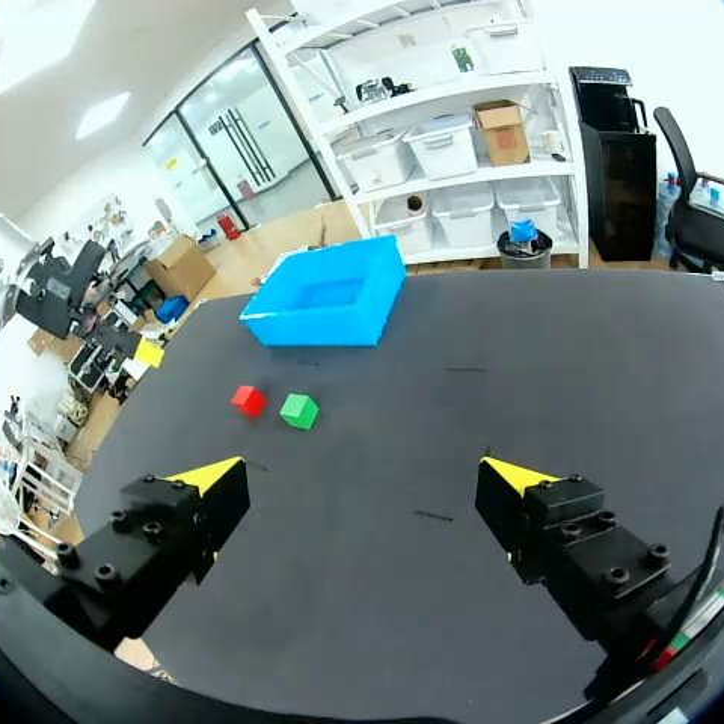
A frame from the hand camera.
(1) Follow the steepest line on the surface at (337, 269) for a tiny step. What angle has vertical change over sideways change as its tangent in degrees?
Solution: 84
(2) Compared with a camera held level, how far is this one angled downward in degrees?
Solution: 42
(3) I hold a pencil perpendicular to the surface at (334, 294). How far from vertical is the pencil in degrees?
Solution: 2
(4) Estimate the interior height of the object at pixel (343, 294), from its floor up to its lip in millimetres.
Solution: 69
